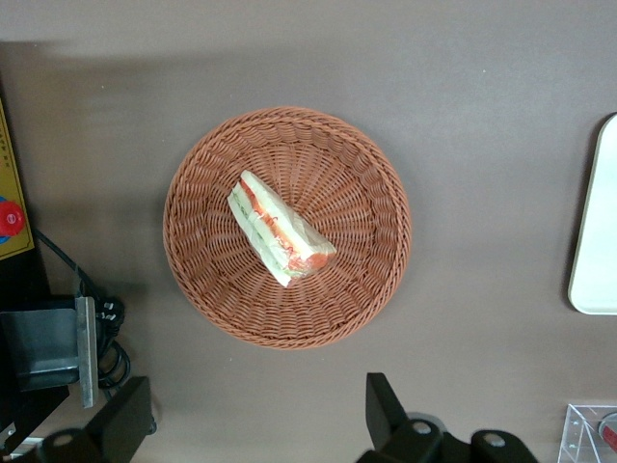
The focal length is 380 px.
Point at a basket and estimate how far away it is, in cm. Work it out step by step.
Pixel: (192, 183)
Edge pixels: (163, 228), (411, 228)
Size in pixels = 411 − 163 = 248 px
True size ≈ 29.2 cm
Distance = focal length × true size ÷ size in pixels = 380 × 29.2 ÷ 248 = 44.7 cm
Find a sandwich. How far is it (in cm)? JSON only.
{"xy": [279, 229], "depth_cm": 39.6}
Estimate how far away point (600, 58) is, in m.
0.445
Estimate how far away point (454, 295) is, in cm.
52.0
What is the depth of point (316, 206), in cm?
47.3
